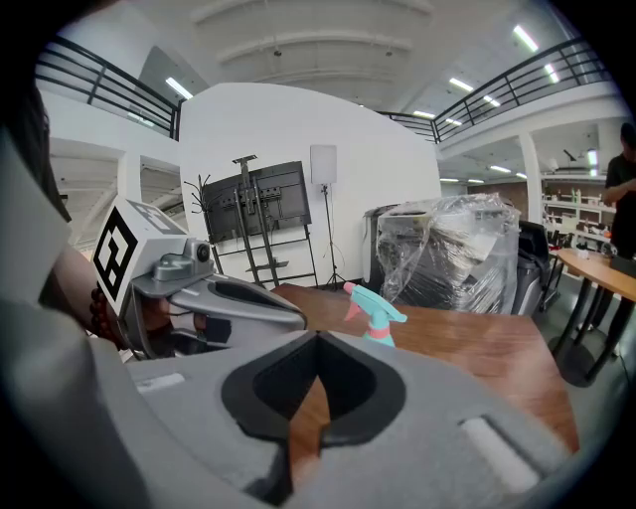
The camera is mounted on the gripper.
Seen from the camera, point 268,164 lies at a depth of 4.6 feet.
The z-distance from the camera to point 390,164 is 5.3 feet.
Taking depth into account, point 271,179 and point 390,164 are 4.7 feet apart.
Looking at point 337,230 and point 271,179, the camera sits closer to point 271,179.
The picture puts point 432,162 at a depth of 5.6 feet.
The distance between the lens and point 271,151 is 4.6 feet.
